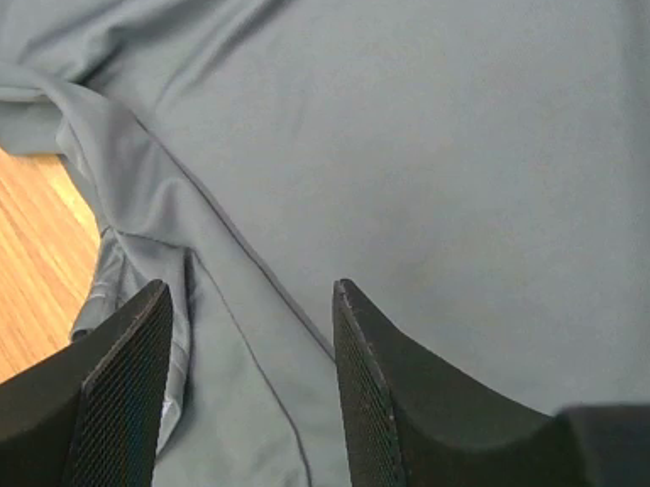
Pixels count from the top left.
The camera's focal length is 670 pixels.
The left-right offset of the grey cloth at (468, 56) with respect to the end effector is 0.087 m to the right.
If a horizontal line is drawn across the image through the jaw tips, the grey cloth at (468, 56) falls above it.
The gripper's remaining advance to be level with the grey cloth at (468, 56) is 0.143 m.
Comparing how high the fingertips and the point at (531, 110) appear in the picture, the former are lower.
